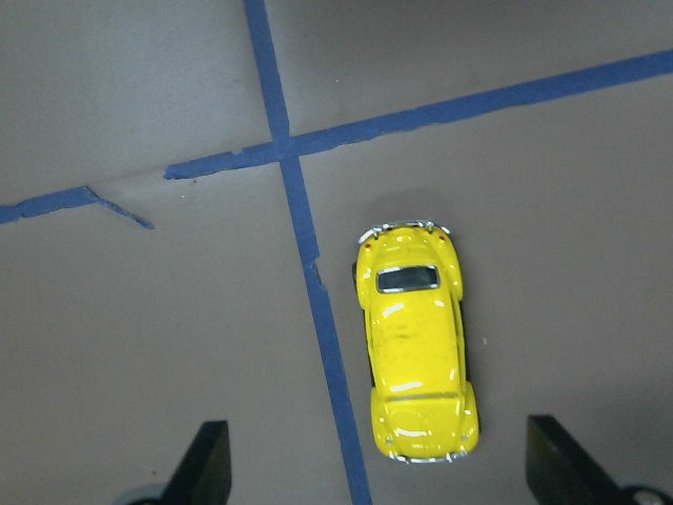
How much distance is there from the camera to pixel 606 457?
0.232 m

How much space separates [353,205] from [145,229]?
0.109 m

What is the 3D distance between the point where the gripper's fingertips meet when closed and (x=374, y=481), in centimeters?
10.8

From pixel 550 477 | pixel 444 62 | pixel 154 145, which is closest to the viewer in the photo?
pixel 550 477

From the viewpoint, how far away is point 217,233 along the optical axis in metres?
0.248

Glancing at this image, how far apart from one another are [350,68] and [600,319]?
0.165 meters

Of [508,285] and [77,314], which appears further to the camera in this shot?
[77,314]

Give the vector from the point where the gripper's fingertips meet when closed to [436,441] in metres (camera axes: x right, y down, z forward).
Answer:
(0.032, 0.026, 0.057)

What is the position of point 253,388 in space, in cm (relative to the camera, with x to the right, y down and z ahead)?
(-4.4, 7.1, 25.4)

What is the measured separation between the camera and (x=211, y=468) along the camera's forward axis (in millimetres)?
125

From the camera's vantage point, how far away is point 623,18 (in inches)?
8.32

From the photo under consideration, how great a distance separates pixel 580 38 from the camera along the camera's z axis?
0.215 meters

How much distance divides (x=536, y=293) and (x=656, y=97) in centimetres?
10.0

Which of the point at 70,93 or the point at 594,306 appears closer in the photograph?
the point at 594,306

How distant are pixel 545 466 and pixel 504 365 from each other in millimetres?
106

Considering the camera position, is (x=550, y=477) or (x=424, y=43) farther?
(x=424, y=43)

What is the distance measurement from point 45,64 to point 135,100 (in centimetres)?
5.3

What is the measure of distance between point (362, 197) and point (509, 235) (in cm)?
7.1

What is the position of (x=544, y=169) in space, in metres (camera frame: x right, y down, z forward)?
(0.093, -0.038, 0.223)

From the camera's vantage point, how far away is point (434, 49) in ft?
0.735

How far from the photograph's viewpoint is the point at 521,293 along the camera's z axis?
23.0cm

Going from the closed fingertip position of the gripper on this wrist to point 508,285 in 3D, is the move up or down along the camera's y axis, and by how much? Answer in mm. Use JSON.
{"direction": "up", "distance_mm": 42}

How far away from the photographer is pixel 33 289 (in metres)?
0.267

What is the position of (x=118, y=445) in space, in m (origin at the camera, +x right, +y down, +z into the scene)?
(-0.121, 0.106, 0.269)

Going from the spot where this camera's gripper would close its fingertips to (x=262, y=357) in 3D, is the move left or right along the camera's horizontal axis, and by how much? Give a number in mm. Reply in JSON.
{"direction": "left", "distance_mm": 51}

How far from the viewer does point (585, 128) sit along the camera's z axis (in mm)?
218

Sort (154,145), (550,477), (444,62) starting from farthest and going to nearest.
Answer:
(154,145)
(444,62)
(550,477)
